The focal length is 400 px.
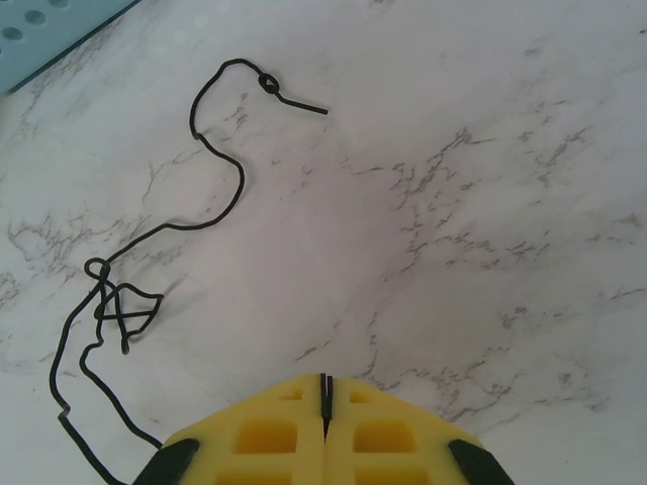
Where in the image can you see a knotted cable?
[242, 183]

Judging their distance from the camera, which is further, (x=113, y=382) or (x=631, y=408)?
(x=113, y=382)

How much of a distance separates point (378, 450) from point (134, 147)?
17.1cm

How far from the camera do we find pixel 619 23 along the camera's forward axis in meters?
0.13

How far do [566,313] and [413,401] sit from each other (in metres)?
0.05

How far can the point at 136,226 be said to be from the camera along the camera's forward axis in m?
0.18

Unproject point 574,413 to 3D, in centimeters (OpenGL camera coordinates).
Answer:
(7.1, -4.8, -11.2)

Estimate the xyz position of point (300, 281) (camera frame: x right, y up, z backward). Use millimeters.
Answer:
(-8, -13, -147)

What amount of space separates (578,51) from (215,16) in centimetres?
15.0

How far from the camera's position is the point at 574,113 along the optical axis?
126mm

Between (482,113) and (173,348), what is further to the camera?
(173,348)

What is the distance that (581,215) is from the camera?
120mm

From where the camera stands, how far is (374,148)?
0.480 ft

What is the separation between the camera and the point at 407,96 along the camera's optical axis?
145 mm

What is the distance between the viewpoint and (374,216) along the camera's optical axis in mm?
142

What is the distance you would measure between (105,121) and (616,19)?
213 mm

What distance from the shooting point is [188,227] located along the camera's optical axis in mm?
167

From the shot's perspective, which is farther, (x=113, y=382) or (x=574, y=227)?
(x=113, y=382)
